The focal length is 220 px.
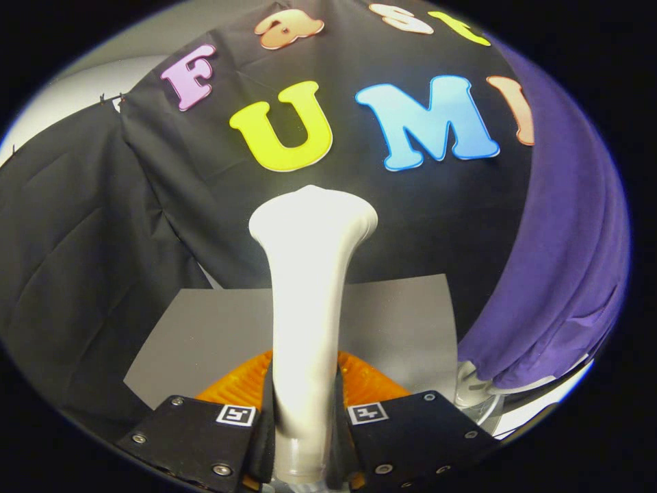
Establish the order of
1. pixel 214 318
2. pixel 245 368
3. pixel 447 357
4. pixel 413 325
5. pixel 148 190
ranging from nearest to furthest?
pixel 245 368 < pixel 447 357 < pixel 413 325 < pixel 214 318 < pixel 148 190

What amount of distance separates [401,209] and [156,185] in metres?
0.911

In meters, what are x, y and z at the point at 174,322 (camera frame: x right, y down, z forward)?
(-0.311, 0.179, 0.353)

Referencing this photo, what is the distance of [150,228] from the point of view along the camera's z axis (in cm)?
67.9

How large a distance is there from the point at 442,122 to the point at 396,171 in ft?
0.754

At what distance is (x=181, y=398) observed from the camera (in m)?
0.053

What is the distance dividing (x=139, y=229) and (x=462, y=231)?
114.8 centimetres

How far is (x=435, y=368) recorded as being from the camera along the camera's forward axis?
0.571 ft

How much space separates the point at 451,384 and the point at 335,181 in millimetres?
641

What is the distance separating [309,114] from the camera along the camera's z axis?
54.8 centimetres

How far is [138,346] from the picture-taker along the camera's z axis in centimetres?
57.6

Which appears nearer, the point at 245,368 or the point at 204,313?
the point at 245,368

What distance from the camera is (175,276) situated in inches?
29.91

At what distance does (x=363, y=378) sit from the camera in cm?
9.4

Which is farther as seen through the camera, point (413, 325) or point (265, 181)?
point (265, 181)

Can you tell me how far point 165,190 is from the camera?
0.689 meters

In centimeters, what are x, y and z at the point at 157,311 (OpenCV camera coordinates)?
(-68.9, 30.0, 68.0)

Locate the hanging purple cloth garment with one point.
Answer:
[560,274]
